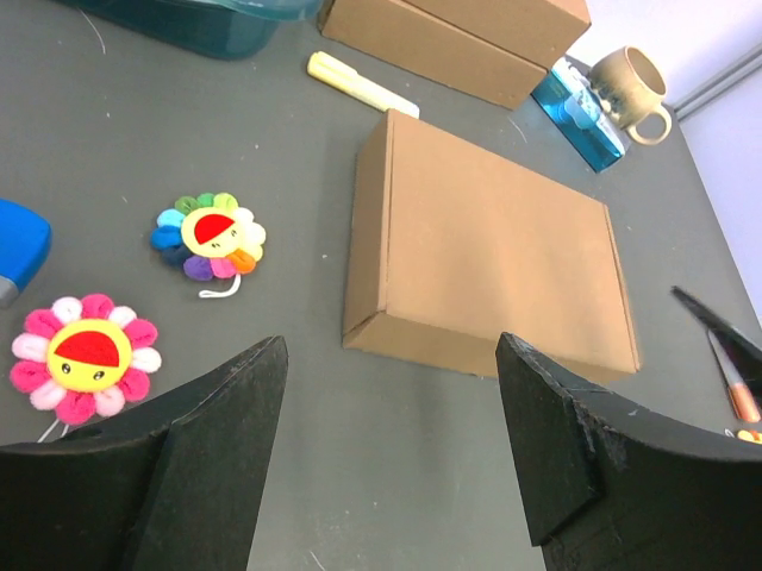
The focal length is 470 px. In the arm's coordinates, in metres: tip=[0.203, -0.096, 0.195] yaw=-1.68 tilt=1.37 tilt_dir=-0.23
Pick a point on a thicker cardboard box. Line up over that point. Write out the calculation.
Thicker cardboard box: pixel (474, 249)
Spot straight below the gripper: (251, 431)
Gap right in the picture ≈ 0.139 m
Gap up in the picture ≈ 0.139 m
Picture right, in the arm's axes = (cos(yaw), sin(yaw)) = (cos(-1.68), sin(-1.68)) = (-0.109, -0.994)
Picture up, in the arm's axes = (-sin(yaw), cos(yaw)) = (0.994, -0.109)
Move = gap right · picture right + gap up · picture up = 0.139 · (-0.109, -0.994) + 0.139 · (0.994, -0.109) = (0.123, -0.153) m
Goal = tip + move = (0.203, -0.096) + (0.123, -0.153) = (0.326, -0.249) m
Length of the move = √(0.123² + (-0.153)²) = 0.196 m
Lined up before the move (within 0.02 m)? 0.196 ≥ 0.02, so no
